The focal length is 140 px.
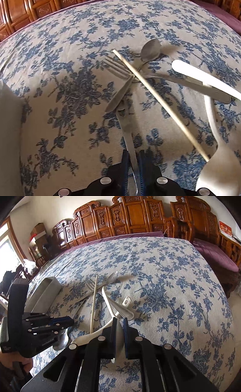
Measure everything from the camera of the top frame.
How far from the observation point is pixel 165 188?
6.2cm

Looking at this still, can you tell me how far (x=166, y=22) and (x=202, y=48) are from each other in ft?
0.386

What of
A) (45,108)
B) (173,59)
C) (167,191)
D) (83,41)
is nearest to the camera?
(167,191)

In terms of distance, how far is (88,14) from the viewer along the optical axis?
1.144 feet

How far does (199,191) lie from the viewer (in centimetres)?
5.4

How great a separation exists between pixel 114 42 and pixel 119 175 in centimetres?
21.6

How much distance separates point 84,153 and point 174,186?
0.314 feet

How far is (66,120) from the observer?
0.152 metres

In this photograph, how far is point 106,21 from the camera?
0.972ft

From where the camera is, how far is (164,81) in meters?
0.172

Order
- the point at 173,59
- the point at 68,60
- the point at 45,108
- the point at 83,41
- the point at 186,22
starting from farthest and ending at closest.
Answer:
the point at 186,22 → the point at 83,41 → the point at 68,60 → the point at 173,59 → the point at 45,108

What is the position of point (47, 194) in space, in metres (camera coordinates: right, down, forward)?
(-0.083, 0.098, 0.103)

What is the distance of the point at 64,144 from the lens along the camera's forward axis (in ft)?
0.444

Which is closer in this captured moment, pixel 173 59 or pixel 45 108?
pixel 45 108

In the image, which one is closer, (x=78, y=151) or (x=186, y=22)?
(x=78, y=151)

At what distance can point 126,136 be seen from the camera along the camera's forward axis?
0.441 feet

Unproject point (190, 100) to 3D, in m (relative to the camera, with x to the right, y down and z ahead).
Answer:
(0.085, 0.001, 0.152)

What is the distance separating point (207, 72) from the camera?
17.9 centimetres

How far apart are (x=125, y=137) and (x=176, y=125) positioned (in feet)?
0.183

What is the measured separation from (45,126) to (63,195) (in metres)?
0.113

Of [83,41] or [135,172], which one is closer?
[135,172]

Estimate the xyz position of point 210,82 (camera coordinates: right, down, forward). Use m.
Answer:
(0.092, -0.020, 0.121)

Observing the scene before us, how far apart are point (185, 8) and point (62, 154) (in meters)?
0.533
